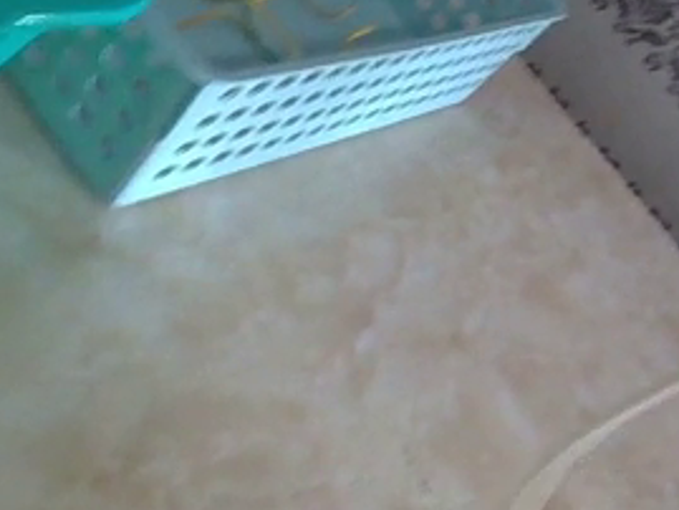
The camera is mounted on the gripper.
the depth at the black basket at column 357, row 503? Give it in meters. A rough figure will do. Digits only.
No black basket in view.
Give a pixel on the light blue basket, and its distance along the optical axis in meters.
column 324, row 77, 0.38 meters
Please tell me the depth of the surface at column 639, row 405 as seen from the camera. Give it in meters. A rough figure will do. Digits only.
0.50
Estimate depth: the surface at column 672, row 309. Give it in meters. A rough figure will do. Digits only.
0.58
